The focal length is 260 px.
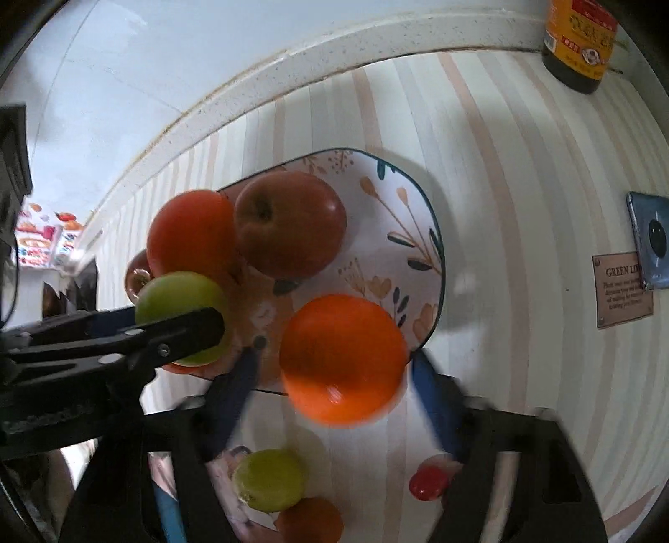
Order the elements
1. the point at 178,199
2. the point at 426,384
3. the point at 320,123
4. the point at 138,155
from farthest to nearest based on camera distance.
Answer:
the point at 138,155, the point at 320,123, the point at 178,199, the point at 426,384

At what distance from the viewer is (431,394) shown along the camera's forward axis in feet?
0.258

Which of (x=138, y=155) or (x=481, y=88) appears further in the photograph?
(x=138, y=155)

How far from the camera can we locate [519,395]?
4.76 inches

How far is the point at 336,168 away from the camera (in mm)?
157

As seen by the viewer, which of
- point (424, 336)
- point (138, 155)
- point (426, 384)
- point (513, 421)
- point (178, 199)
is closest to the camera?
point (513, 421)

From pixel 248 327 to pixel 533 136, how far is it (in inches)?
10.40

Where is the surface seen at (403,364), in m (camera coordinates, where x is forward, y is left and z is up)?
(0.095, -0.027, -0.031)

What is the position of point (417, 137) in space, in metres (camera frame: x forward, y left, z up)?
(0.158, -0.061, 0.106)

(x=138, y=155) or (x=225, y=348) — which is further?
(x=138, y=155)

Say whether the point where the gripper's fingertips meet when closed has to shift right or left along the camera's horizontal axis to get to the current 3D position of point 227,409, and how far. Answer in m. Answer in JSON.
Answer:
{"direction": "left", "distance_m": 0.036}

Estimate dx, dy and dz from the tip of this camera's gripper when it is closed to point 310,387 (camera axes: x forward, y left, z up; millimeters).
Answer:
(-40, 9, -2)

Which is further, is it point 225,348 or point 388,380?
point 225,348

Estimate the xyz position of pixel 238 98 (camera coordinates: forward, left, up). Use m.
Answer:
(0.207, 0.100, 0.195)

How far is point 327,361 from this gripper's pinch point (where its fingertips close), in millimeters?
43

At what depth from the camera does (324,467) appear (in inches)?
6.68

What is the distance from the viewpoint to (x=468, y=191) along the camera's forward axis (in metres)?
0.143

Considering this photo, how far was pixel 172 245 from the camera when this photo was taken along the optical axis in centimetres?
14.3

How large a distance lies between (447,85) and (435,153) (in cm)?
7.5

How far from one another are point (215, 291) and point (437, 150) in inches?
6.69

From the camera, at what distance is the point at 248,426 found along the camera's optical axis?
0.660 ft

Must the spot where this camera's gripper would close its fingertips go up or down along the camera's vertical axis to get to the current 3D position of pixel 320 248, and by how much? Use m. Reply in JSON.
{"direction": "up", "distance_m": 0.055}

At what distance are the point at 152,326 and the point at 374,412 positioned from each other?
0.303 feet

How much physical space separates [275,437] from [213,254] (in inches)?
6.17

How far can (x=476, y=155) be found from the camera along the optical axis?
0.140 meters

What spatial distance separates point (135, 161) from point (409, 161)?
0.378 m

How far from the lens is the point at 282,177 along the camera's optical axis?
124 mm
